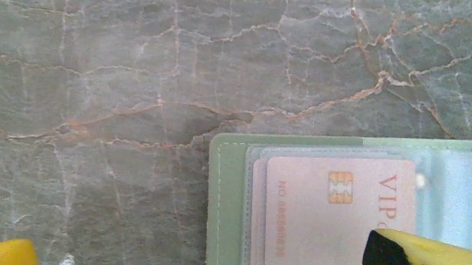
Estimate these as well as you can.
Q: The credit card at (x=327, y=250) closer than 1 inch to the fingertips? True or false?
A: false
